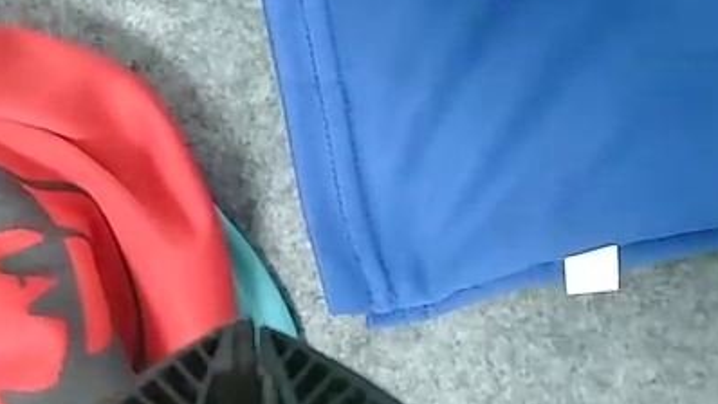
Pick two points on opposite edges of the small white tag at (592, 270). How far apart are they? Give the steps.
Actual span ≈ 1.5 cm
Edge pixels: (565, 270), (619, 270)
Span in pixels = 619 - 565 = 54 px
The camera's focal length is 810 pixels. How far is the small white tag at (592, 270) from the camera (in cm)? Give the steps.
Depth = focal length · actual span / span in pixels = 810 · 1.5 / 54 = 22.5 cm
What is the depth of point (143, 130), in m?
0.22
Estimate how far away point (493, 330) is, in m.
0.24
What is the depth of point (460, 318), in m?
0.24
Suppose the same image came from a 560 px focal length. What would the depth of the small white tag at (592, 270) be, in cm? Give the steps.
Depth = focal length · actual span / span in pixels = 560 · 1.5 / 54 = 15.6 cm
